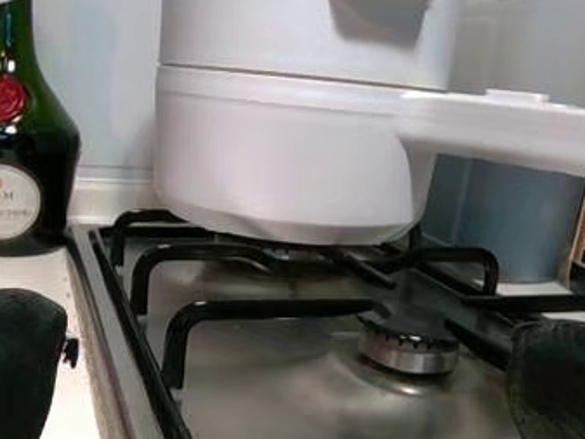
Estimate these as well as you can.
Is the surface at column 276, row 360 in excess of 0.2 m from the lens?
Yes.

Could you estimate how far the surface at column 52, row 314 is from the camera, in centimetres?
About 9.1 cm.

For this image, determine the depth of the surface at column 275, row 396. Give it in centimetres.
About 28.9 cm.

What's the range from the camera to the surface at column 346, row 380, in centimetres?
About 31.3 cm.

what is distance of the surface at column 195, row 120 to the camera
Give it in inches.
About 16.2 in.

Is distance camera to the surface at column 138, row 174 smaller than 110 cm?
Yes.

